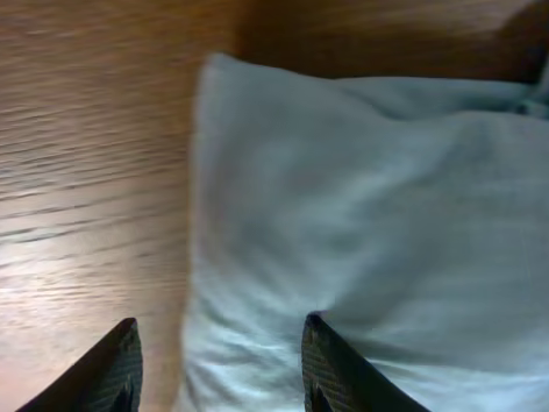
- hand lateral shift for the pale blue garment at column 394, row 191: 54 millimeters to the right
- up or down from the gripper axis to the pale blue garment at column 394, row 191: up
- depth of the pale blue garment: 117 millimeters
